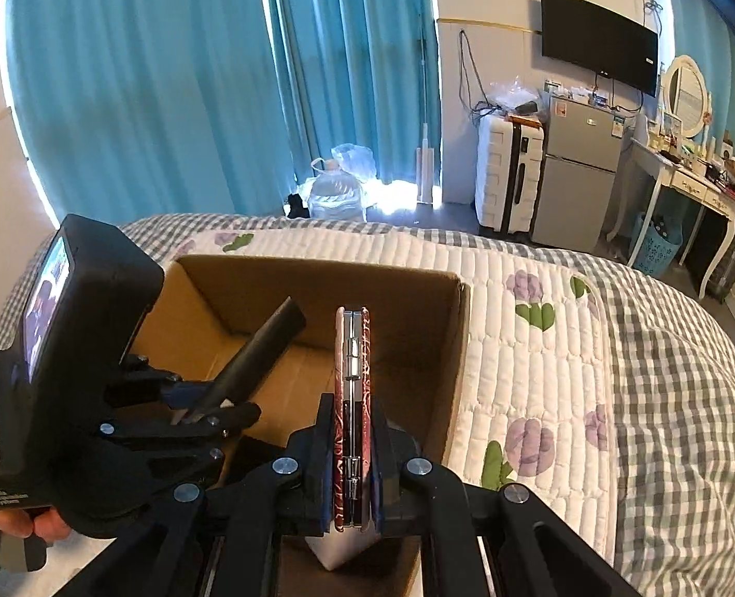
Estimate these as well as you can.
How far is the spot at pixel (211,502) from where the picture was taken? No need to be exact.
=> 0.06 metres.
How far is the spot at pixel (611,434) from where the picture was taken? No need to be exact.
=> 0.20 metres.
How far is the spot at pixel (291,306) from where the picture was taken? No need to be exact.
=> 0.20 metres.
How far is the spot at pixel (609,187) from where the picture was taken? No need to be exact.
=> 1.18 metres.
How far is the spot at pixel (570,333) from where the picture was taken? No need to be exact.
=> 0.27 metres.
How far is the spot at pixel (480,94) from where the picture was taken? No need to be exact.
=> 1.44 metres.
